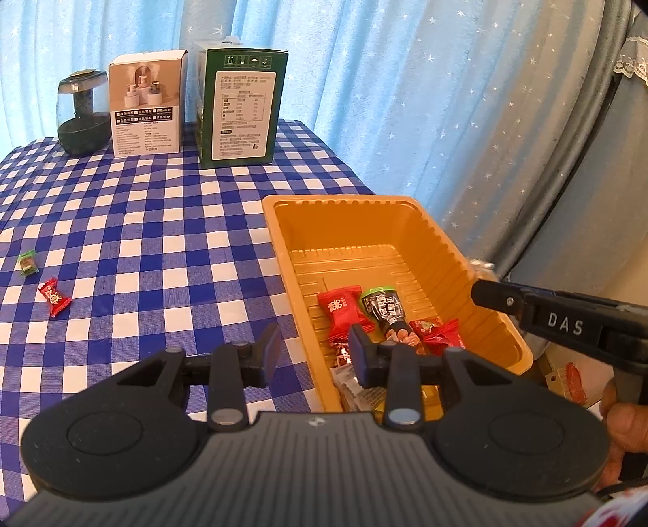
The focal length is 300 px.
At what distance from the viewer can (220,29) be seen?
52.1cm

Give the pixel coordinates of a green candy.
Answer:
[27,262]

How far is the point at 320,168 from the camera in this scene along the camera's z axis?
0.55m

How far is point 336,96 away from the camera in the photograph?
2.523ft

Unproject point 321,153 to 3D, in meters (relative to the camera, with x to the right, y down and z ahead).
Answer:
(0.012, -0.209, 0.594)

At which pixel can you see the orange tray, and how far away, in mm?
(284, 247), 281 mm

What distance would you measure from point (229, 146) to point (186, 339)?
33.2cm

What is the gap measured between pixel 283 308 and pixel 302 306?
0.255 ft

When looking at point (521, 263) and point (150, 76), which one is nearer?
point (150, 76)

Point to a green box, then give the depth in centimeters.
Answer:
[239,110], 42.7 centimeters

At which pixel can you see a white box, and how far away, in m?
(147, 110), 0.427 m

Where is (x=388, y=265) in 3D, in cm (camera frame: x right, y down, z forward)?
(9.6, 1.3, 39.1)

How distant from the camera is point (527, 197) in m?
0.94

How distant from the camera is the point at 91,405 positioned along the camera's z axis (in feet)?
0.17

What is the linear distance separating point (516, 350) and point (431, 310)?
0.12 metres

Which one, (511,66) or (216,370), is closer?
(216,370)

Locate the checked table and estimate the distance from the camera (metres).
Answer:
[162, 243], 0.336 metres

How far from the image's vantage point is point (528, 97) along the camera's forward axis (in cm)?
75.3

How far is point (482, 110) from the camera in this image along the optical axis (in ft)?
2.64

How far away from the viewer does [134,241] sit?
1.074ft

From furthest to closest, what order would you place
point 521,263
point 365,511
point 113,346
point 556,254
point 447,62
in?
1. point 521,263
2. point 556,254
3. point 447,62
4. point 113,346
5. point 365,511

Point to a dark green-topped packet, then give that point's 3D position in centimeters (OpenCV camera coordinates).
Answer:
[385, 310], at (7.2, 5.7, 30.7)

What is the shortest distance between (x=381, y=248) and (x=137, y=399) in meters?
0.38
